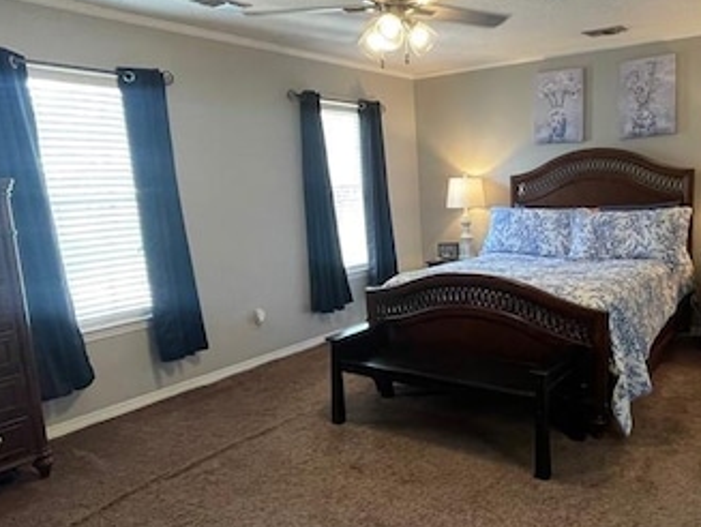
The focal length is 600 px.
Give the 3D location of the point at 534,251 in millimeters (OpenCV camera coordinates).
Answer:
(1474, -92, 4556)

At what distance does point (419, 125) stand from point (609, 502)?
437cm

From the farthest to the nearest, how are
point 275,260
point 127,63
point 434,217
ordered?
1. point 434,217
2. point 275,260
3. point 127,63

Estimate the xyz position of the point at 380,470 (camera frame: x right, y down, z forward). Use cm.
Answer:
(16, 99, 283)

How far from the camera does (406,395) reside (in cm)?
377

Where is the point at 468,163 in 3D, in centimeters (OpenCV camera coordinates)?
(115, -94, 562)

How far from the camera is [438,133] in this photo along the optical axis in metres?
5.81

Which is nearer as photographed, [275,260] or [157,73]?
[157,73]

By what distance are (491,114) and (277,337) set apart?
2.73m

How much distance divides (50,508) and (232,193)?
2346mm

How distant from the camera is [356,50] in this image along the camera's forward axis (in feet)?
16.2

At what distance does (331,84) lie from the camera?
17.0 feet

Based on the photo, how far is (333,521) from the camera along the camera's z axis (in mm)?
2459

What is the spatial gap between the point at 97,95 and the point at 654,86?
3.84m

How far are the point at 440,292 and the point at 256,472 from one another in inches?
52.5

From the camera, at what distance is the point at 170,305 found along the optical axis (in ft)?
13.5

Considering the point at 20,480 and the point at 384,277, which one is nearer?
the point at 20,480

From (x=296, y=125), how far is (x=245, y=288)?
1329 mm

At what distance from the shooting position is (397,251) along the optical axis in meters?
5.84

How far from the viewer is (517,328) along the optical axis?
309 cm

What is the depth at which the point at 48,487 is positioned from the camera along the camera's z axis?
3063mm

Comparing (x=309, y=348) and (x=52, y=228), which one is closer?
(x=52, y=228)

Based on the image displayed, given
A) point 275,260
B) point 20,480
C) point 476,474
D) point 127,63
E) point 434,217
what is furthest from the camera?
point 434,217
